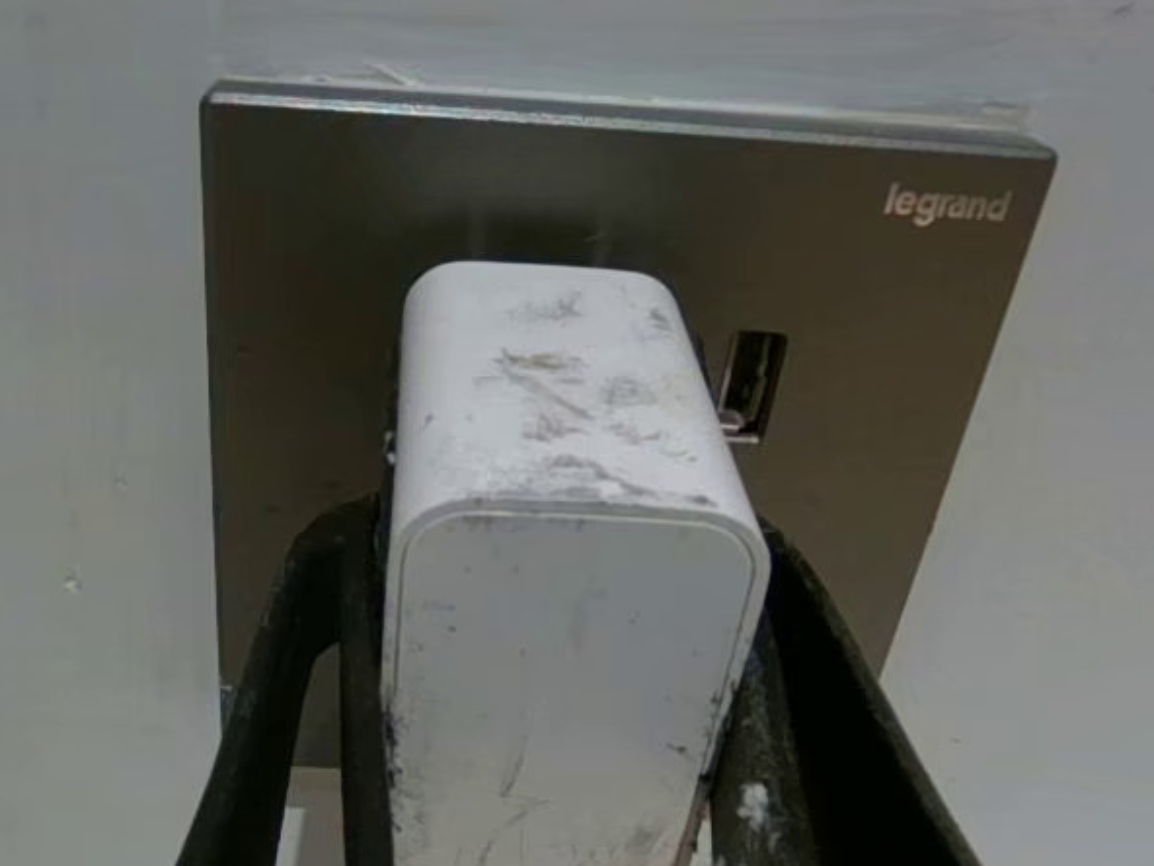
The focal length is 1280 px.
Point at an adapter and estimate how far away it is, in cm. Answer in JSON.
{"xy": [568, 601], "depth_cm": 10.0}
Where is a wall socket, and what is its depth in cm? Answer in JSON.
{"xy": [347, 270], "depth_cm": 14.2}
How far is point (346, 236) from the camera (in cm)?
14.0
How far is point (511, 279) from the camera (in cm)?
12.8
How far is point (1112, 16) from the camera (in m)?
0.142
